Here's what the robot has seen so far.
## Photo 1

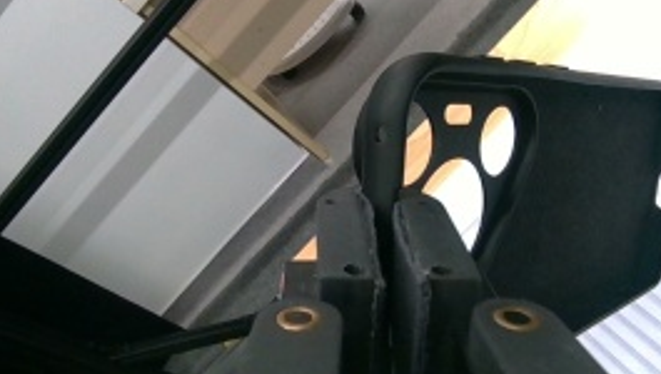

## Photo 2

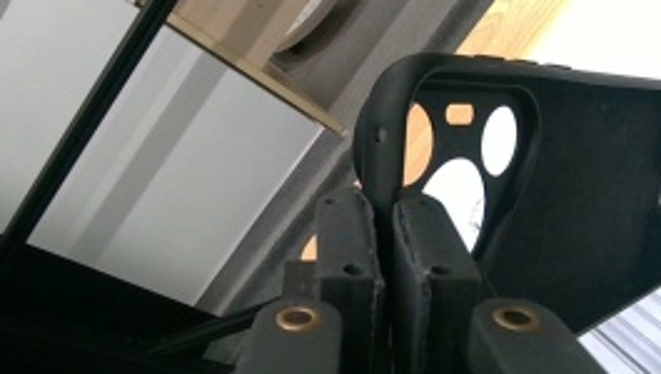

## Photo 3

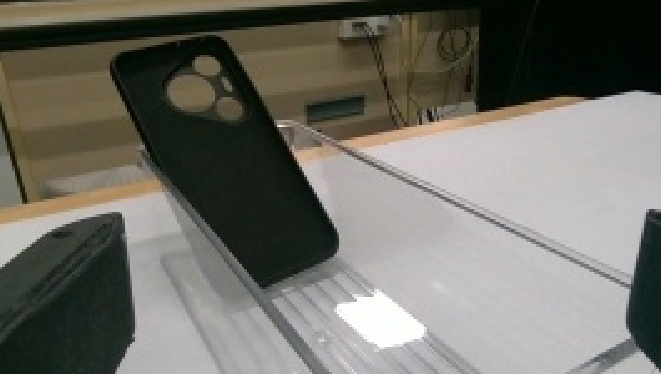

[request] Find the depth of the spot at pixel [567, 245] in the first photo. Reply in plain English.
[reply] I'd estimate 0.16 m.
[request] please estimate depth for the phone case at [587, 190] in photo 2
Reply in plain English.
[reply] About 0.16 m from the camera.
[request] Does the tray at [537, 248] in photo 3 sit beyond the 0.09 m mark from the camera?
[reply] Yes
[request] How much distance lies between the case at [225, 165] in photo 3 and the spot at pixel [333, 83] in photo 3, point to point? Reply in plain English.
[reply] ~1.38 m
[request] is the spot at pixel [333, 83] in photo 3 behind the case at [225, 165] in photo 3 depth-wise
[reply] Yes
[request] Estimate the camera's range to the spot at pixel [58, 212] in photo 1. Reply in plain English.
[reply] Roughly 1.37 m.
